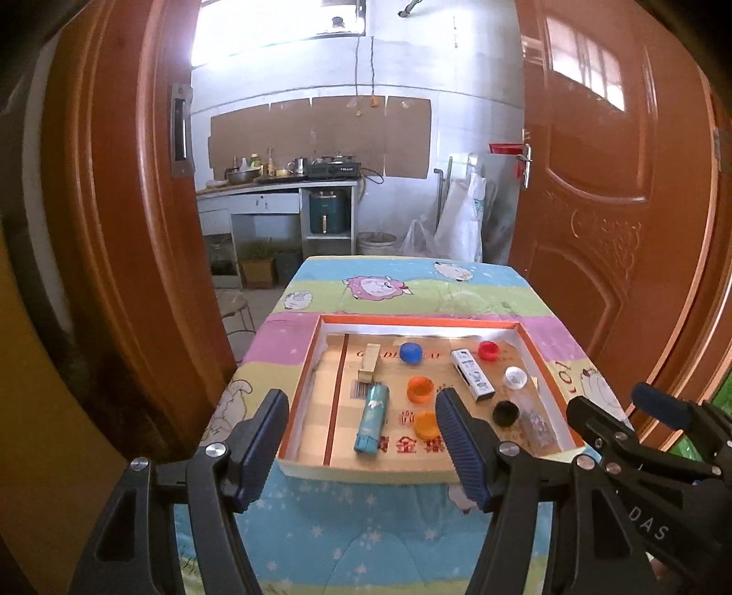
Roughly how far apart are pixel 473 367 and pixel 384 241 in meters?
1.722

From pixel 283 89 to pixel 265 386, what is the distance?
2.280m

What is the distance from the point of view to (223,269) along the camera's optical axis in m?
1.923

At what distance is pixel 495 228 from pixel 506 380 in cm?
152.4

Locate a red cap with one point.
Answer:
(488, 350)

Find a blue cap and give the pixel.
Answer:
(411, 353)

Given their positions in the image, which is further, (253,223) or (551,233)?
(253,223)

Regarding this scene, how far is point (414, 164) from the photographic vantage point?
6.104 feet

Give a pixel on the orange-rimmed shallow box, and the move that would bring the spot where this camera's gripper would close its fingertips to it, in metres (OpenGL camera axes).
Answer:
(535, 354), offset (0.231, -0.012, -0.195)

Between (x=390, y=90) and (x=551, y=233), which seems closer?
(x=551, y=233)

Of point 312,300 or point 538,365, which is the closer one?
point 538,365

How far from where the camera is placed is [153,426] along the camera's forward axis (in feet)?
0.627

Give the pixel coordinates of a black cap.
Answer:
(506, 412)

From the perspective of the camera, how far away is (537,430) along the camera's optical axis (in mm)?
234

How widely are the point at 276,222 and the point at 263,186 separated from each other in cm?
42.1

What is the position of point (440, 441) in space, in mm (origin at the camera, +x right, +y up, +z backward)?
(77, -122, -256)

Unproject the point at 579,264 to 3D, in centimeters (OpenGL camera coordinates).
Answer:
(63.5, 16.2, -63.6)

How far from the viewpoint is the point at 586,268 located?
1.974 feet

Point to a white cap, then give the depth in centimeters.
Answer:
[516, 378], 30.5 centimeters

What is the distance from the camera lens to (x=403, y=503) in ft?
0.668

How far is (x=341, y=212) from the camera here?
5.615 feet

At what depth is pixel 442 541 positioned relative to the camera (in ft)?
0.559

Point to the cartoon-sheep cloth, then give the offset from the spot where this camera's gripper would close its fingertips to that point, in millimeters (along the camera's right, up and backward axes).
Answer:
(366, 540), offset (3, -143, -45)
